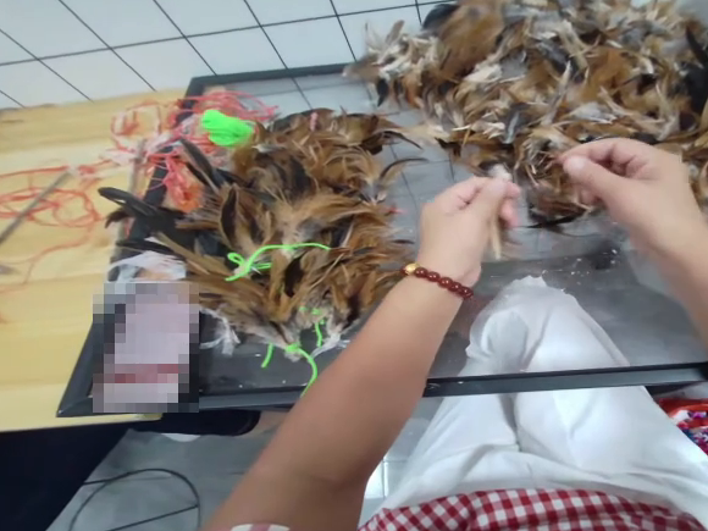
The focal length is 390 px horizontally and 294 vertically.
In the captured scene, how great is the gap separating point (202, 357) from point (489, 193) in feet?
1.064

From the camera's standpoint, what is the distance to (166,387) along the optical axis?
1.175 feet

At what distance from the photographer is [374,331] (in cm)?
27.3

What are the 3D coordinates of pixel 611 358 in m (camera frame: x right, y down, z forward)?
(0.277, 0.131, 0.352)

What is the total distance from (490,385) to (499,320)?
19.8 centimetres

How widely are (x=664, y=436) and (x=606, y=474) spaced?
0.089 metres

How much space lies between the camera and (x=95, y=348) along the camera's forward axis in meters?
0.402

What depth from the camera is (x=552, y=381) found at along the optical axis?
0.872ft

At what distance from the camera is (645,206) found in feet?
0.753

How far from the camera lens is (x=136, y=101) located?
2.253ft

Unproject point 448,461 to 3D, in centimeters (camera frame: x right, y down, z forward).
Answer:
(10.0, 29.0, 38.7)

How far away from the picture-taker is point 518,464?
33.9 centimetres

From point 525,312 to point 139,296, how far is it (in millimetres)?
395

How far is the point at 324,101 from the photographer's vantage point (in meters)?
0.676

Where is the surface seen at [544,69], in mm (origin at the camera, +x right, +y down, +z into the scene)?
(196, -266, 403)

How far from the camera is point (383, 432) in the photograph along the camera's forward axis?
251mm
